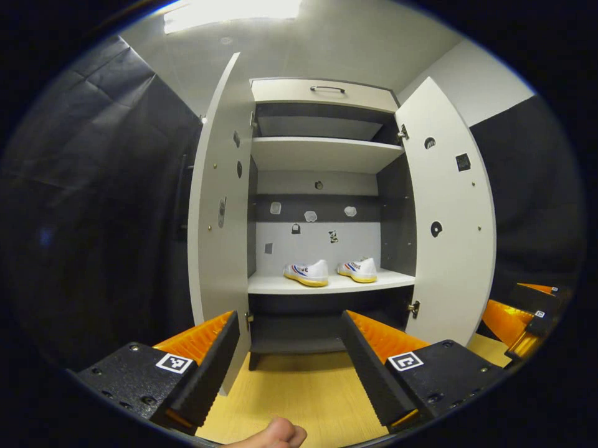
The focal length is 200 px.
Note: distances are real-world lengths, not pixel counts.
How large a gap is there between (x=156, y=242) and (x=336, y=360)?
0.82 meters

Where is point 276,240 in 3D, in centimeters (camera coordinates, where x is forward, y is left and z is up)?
(70.5, 7.9, -6.7)

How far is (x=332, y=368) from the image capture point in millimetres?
422

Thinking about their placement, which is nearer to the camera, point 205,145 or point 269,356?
point 205,145

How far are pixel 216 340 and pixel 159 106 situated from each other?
1075mm

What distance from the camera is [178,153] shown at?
827mm

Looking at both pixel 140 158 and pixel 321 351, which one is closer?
pixel 321 351

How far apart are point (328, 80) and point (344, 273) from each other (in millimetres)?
767

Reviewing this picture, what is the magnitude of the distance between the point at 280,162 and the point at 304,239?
1.056ft

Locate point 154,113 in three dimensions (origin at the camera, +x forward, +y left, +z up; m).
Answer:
(0.583, 0.644, 0.579)

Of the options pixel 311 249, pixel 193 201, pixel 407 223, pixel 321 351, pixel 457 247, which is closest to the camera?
pixel 193 201

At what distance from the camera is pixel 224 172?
0.29m

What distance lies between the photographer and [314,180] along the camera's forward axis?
2.383ft

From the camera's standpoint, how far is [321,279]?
1.511 feet

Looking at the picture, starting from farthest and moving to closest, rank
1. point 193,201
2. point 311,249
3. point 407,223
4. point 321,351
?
point 311,249
point 407,223
point 321,351
point 193,201

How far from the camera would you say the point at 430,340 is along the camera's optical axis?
12.08 inches

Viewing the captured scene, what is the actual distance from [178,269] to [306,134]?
874 millimetres

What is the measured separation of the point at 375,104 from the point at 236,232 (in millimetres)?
636

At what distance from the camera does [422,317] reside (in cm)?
37.1

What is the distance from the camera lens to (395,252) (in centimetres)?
58.1

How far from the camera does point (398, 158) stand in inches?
21.74

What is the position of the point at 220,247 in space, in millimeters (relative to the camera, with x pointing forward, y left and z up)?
(266, 112, -38)

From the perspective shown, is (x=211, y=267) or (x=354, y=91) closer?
(x=211, y=267)
